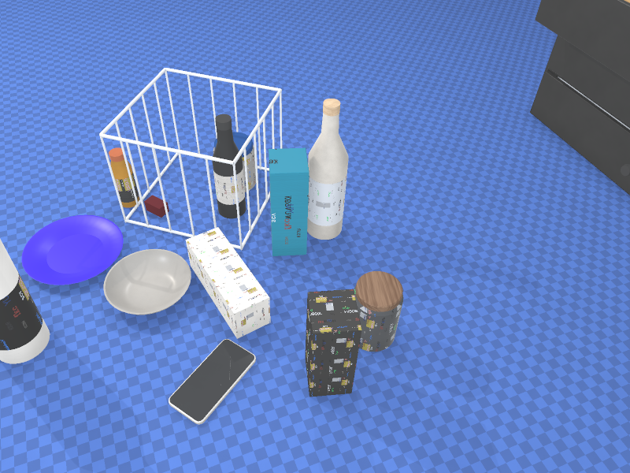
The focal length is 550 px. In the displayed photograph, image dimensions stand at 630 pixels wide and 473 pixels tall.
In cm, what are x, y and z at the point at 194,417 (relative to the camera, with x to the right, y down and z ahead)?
(-18.7, 28.0, 85.1)

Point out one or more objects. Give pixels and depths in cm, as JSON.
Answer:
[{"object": "box", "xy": [228, 282], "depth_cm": 95.7}, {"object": "jar", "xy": [378, 309], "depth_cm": 86.8}, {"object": "plate", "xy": [72, 250], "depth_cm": 109.2}, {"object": "bottle", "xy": [226, 170], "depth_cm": 108.4}]

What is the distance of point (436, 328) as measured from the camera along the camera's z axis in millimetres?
994

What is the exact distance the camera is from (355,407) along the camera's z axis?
881 millimetres

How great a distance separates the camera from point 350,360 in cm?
82.4

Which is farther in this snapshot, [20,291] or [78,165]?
[78,165]

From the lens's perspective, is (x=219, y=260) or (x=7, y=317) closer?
(x=7, y=317)

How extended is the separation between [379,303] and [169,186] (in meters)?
0.61

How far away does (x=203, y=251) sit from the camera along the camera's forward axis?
1006 millimetres

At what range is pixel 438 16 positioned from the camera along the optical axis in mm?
1929

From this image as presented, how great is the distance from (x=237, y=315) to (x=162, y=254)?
0.783 feet

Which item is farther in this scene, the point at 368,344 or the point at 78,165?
the point at 78,165

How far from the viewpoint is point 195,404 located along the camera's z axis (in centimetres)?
86.5

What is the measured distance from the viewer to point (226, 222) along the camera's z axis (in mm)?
1167

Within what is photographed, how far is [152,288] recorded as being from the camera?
1032mm

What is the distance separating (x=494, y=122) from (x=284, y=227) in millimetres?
743

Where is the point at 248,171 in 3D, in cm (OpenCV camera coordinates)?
(-14.5, -14.1, 119.7)

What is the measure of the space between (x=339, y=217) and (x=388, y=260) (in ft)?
0.43
